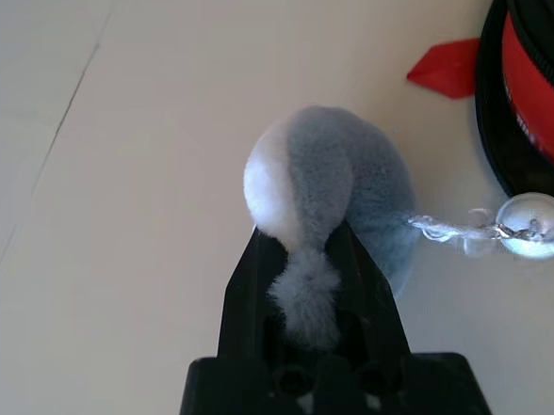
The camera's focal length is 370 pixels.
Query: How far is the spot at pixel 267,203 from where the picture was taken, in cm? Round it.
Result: roughly 11 cm
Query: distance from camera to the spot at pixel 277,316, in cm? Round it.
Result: roughly 8 cm
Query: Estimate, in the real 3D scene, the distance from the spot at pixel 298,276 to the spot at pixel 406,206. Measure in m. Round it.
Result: roughly 0.06 m
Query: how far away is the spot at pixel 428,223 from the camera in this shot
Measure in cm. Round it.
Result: roughly 15 cm
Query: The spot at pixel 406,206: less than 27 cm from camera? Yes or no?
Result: yes
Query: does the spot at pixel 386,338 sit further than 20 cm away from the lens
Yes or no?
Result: no
